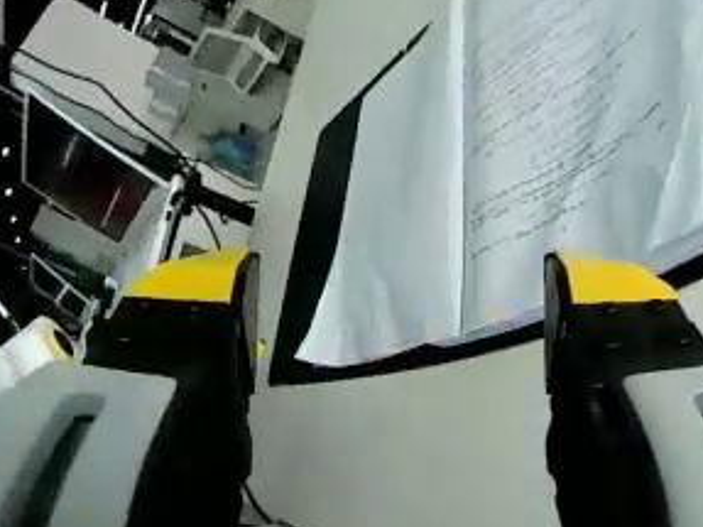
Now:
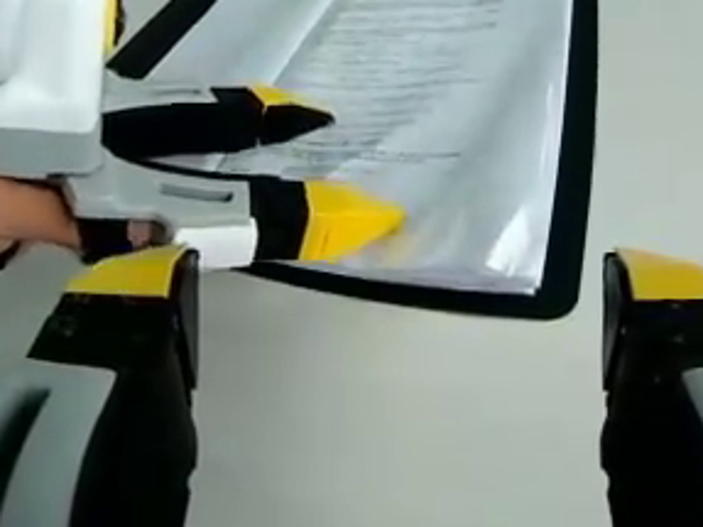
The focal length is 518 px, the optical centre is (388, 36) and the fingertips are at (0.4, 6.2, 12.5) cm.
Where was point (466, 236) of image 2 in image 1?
out of view
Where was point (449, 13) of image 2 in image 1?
out of view
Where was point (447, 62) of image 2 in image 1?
[599, 34]
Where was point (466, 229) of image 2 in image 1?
out of view
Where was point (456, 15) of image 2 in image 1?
out of view
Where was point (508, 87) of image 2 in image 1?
[668, 17]
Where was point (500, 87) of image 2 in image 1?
[659, 21]
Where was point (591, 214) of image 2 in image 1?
out of view
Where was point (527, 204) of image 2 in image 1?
out of view
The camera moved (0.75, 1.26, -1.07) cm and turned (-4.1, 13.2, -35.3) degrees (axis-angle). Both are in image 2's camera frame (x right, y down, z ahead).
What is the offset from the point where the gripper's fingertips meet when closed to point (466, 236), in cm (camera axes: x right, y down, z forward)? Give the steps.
Same point in image 1: out of view, so can't triangulate
Estimated depth ≈ 18.6 cm
Right of the camera ≈ 3.0 cm
Down from the camera ≈ 7.7 cm
Offset = (right, down, depth) - fingertips = (3.0, 7.7, 18.6) - (0.4, 6.2, 12.5) = (2.6, 1.5, 6.1) cm
Would closing now pinch that exact spot? no
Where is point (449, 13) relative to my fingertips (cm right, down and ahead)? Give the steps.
Same point in image 1: out of view, so can't triangulate
Estimated depth ≈ 33.7 cm
Right of the camera = (x - centre x) · depth / focal length = (449 - 388) · 33.7 / 518 = 4.0 cm
Down from the camera = (y - centre y) · depth / focal length = (13 - 36) · 33.7 / 518 = -1.5 cm
Offset = (right, down, depth) - fingertips = (4.0, -1.5, 33.7) - (0.4, 6.2, 12.5) = (3.6, -7.7, 21.2) cm
Would closing now pinch that exact spot? no
